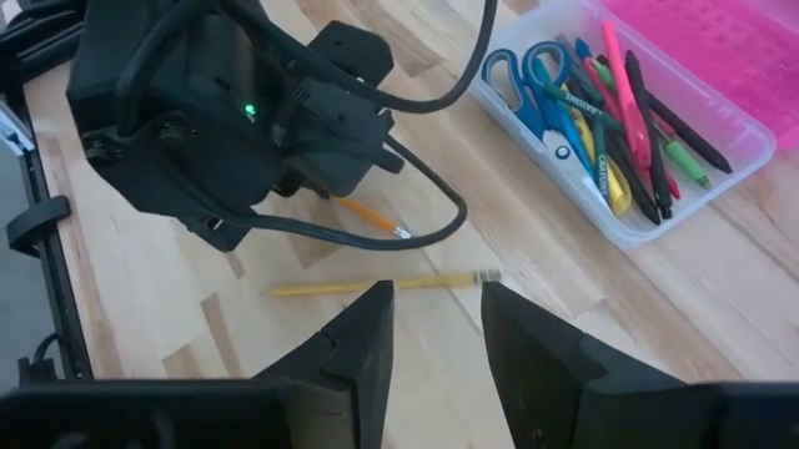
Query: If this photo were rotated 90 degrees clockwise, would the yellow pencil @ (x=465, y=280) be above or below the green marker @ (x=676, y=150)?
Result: Above.
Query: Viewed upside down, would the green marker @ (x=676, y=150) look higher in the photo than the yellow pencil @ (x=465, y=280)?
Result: No.
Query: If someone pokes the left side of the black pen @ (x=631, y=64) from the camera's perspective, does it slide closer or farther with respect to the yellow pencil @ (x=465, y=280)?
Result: Farther.
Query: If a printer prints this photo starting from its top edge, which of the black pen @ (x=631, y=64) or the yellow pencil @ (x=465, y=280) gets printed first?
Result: The black pen.
